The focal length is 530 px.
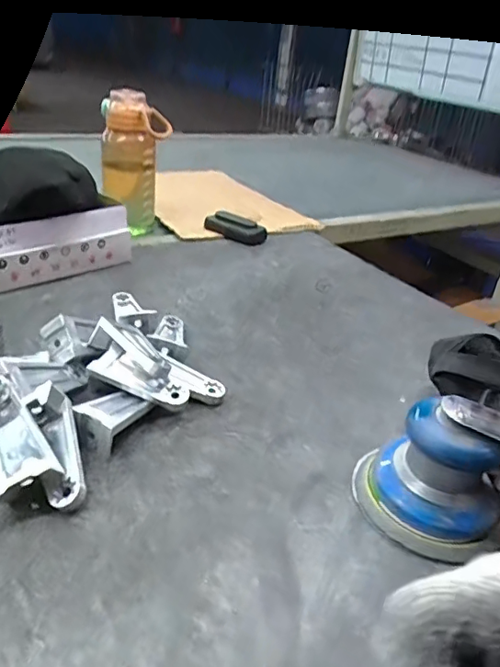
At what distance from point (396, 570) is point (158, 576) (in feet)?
0.543

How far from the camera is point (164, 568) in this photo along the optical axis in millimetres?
355

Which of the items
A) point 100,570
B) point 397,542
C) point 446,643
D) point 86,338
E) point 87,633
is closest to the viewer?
point 446,643

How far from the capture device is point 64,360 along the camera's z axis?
50.0 centimetres

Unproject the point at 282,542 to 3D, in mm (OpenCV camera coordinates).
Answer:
(24, 151, 384)

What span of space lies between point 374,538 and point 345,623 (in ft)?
0.236

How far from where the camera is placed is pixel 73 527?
374 millimetres

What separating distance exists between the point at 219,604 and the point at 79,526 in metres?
0.113

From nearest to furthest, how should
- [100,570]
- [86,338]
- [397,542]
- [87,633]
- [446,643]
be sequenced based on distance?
[446,643]
[87,633]
[100,570]
[397,542]
[86,338]

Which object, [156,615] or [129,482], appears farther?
[129,482]

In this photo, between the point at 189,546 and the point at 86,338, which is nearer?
the point at 189,546

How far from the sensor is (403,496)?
399mm

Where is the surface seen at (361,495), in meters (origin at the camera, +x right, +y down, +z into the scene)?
(0.089, 0.129, 0.423)

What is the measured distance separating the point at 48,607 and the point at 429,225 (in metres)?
1.230

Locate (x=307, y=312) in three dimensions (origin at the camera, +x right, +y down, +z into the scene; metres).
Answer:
(0.076, -0.027, 0.703)

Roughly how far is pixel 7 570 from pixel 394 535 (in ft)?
0.872

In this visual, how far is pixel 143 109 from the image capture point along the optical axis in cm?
83.1

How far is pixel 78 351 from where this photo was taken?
519 mm

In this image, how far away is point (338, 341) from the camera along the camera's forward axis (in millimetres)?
637

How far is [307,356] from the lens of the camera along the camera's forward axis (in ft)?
1.955

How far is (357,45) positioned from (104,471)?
5.613ft

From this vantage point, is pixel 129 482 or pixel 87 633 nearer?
pixel 87 633

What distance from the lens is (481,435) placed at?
1.218 ft
